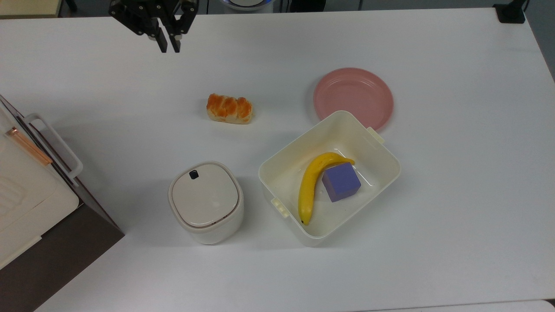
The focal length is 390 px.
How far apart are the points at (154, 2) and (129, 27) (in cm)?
6.9
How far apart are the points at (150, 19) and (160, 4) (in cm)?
3.9
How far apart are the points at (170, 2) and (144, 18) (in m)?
0.051
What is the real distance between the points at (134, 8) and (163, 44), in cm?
8.3
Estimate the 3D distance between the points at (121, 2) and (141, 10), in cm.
3.1
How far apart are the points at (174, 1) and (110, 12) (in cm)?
9.9
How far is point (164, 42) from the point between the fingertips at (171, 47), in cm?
1.2
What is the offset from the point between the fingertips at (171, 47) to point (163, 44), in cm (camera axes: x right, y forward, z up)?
-0.9, -1.4, 0.1
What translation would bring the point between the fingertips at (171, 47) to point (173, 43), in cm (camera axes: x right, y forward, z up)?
1.1, -2.4, -0.1
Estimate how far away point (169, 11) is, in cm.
55.7
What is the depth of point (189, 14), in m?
0.561
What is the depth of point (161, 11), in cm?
54.7
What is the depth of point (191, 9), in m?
0.551
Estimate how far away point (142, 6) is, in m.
0.541
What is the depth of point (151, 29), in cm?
58.8
